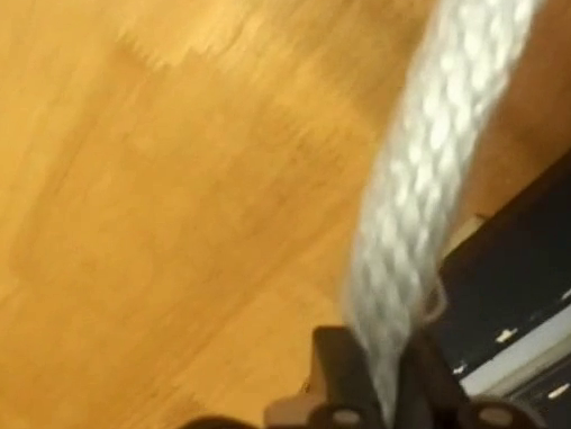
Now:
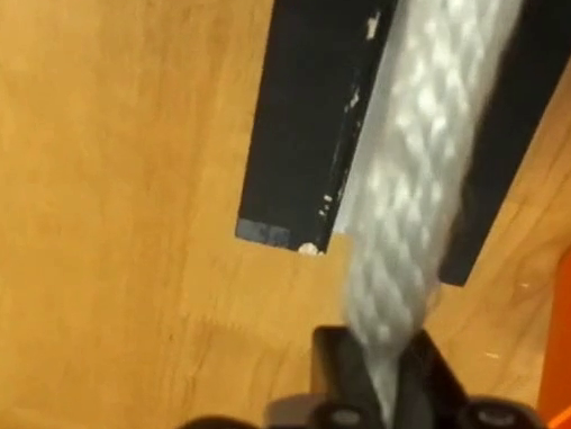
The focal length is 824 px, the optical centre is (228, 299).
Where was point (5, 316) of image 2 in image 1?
[4, 312]
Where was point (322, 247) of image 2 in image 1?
out of view
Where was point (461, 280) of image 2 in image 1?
out of view
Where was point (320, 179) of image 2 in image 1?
hidden
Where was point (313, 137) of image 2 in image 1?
hidden
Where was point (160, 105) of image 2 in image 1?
[254, 233]
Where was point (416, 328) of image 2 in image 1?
on the gripper
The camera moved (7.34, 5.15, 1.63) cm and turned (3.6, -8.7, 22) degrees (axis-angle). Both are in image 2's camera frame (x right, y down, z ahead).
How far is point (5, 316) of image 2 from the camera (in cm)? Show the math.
In image 1: (4, 312)
Lens distortion: small
Without the rotation = (4, 312) rotated by (-3.6, 8.7, -22) degrees = (160, 420)
Parallax in x = 160 - 5 = 155 px
Pixels from centre = 160 - 228 = -68 px
Depth = (focal length × move right - pixels from centre × move ahead) / parallax = (824 × 7.34 - (-68) × 1.63) / 155 = (6048.16 - (-110.84)) / 155 = 6159 / 155 = 39.7 cm
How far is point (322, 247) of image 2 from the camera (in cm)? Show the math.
In image 1: out of view, so can't triangulate
Depth by eye ≈ 23.9 cm
